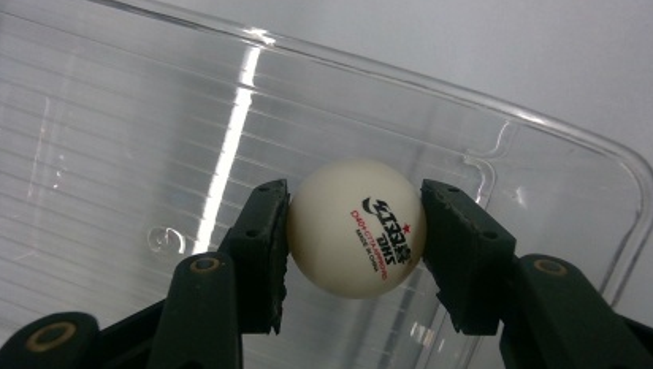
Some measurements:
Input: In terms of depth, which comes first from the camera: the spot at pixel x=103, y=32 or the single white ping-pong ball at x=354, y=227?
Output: single white ping-pong ball at x=354, y=227
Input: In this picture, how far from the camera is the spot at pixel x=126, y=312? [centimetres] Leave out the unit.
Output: 16.2
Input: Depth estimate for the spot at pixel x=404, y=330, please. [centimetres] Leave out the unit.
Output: 15.0
